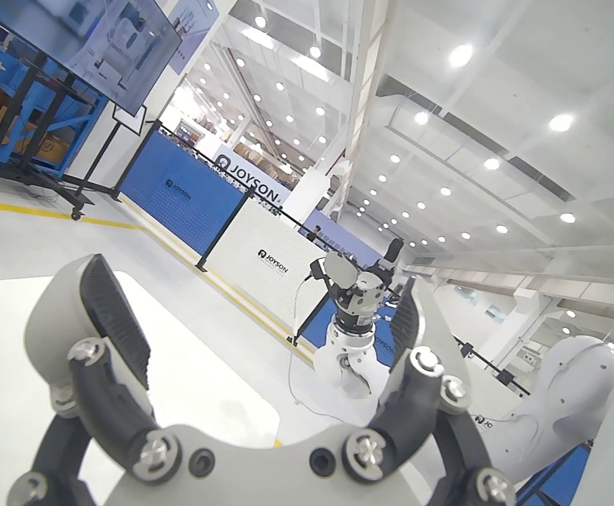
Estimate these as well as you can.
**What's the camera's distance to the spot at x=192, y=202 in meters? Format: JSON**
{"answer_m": 3.20}

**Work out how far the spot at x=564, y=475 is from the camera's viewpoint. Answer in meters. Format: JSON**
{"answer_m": 2.42}

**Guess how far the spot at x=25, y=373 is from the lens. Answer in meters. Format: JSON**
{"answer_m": 0.33}

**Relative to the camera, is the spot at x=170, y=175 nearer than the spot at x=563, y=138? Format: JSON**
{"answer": true}

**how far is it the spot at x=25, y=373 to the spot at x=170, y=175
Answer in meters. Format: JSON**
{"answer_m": 3.31}

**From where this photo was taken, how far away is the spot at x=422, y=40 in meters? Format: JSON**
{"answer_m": 3.77}

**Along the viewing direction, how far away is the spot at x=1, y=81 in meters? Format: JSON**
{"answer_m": 1.94}

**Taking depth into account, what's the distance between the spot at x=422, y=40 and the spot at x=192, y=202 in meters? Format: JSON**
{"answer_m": 3.54}

